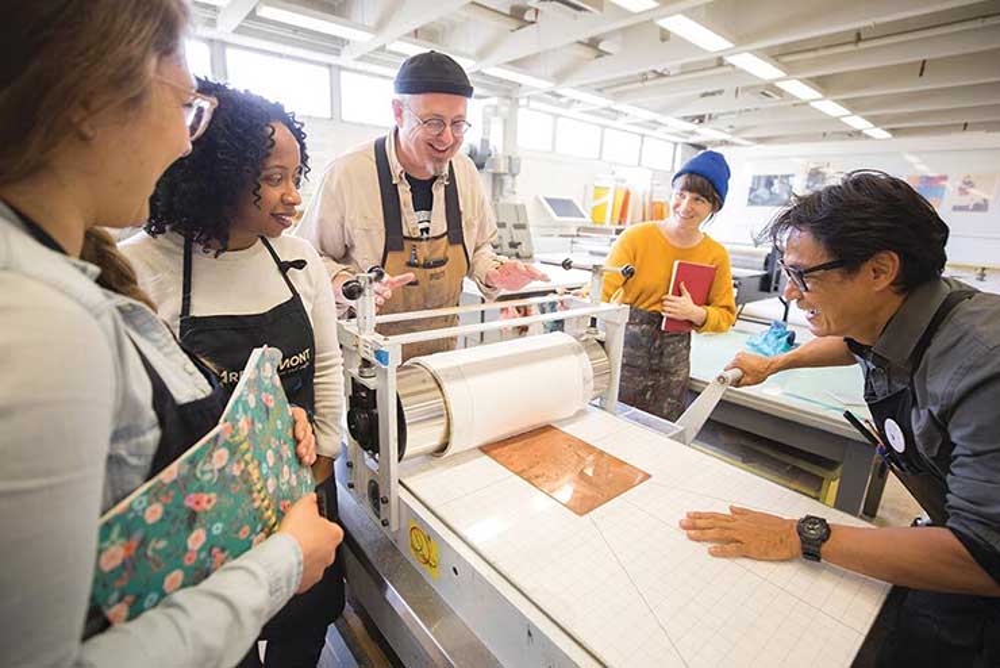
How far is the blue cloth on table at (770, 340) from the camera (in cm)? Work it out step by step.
Endpoints: (745, 342), (795, 342)
Actual span ≈ 25.6 cm
Apparent span = 795 - 745 = 50 px
Focal length ≈ 480 px
Distance = focal length × actual span / apparent span = 480 × 25.6 / 50 = 245.8 cm
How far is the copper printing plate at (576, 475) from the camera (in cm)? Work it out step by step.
Endpoints: (483, 448), (649, 478)
Actual span ≈ 39.0 cm
Apparent span = √((649 - 483)² + (478 - 448)²) = 169 px
Distance = focal length × actual span / apparent span = 480 × 39.0 / 169 = 110.8 cm
